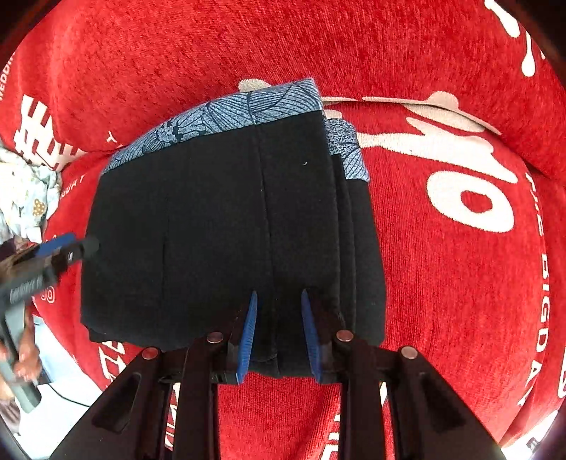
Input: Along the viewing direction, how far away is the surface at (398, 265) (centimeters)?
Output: Approximately 15.1 cm
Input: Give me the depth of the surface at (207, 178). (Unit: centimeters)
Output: Approximately 16.2 cm
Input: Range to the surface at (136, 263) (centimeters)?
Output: Approximately 15.8 cm
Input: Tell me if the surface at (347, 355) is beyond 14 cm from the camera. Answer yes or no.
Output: No
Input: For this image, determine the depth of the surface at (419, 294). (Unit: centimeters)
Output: Approximately 14.0 cm
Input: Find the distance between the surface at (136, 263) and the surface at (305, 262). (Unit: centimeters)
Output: Approximately 14.3 cm
